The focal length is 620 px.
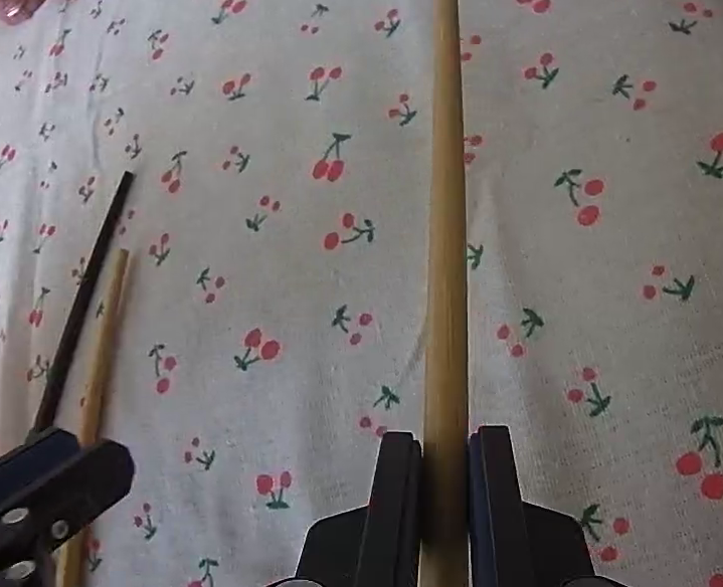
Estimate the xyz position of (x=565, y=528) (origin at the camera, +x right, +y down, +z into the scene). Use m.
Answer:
(0.029, 0.034, 0.101)

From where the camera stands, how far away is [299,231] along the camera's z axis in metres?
0.241

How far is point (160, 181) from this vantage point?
0.286 metres

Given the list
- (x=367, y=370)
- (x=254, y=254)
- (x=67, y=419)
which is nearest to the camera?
(x=367, y=370)

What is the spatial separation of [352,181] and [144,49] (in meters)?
0.153

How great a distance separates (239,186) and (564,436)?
14.7 cm

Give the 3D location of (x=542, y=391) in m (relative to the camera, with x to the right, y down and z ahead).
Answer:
(0.045, 0.025, 0.181)

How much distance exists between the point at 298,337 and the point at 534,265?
0.076 m

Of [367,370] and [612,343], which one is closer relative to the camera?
[612,343]

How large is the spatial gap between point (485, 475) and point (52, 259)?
0.835 feet

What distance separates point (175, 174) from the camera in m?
0.283

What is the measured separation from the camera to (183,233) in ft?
0.885

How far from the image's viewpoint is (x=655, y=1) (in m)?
0.198

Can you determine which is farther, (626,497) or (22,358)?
(22,358)

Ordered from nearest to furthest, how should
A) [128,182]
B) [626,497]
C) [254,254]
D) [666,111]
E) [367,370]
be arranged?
[626,497], [666,111], [367,370], [254,254], [128,182]

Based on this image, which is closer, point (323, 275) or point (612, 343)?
point (612, 343)

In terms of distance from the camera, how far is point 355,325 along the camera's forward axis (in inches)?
8.59

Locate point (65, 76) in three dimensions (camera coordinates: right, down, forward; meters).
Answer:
(-0.155, -0.108, 0.352)

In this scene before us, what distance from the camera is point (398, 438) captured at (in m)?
0.123

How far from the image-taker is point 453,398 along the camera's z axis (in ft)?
0.428

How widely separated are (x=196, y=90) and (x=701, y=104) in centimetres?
19.9

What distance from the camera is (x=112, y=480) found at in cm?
20.7

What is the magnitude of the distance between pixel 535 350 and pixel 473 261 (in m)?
0.033
